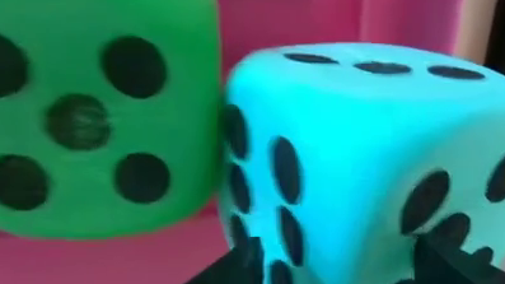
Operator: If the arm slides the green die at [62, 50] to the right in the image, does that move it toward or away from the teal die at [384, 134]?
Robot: toward
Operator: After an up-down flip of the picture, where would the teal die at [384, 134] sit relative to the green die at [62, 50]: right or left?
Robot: right
